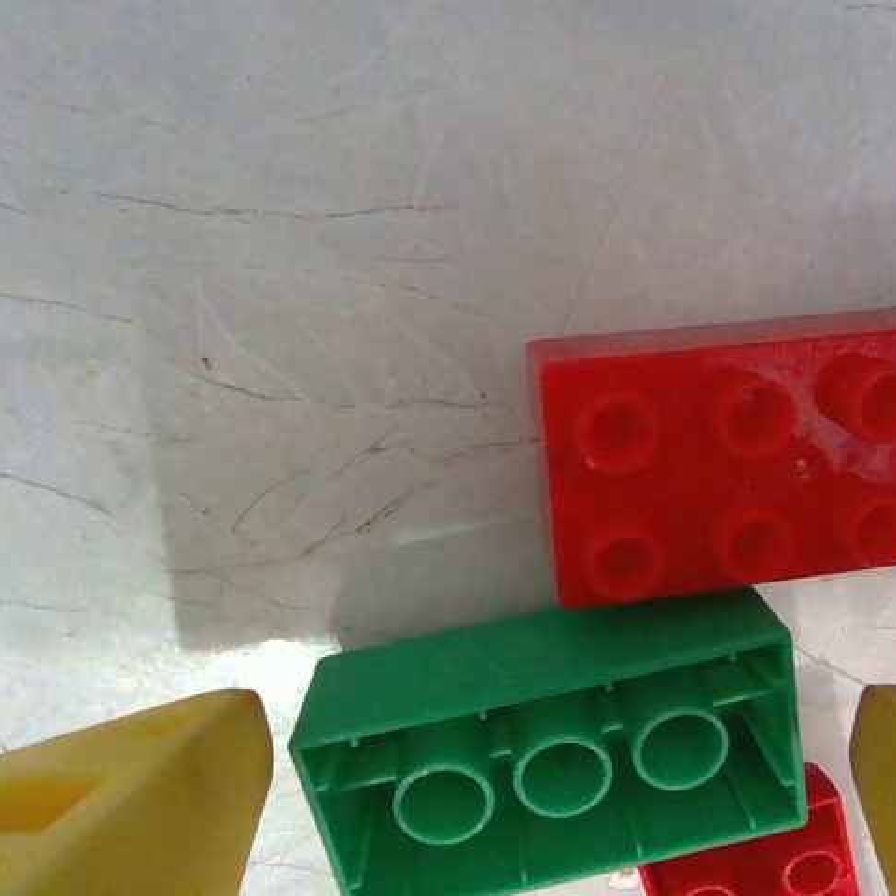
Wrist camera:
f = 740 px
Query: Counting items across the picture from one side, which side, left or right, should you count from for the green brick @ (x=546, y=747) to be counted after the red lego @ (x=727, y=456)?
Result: right
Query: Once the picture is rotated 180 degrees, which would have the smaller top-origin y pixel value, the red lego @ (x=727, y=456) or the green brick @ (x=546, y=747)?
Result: the green brick
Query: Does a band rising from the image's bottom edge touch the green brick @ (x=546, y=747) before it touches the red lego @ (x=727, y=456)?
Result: yes
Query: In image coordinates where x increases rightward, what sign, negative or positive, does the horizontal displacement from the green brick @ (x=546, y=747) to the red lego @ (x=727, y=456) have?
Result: positive
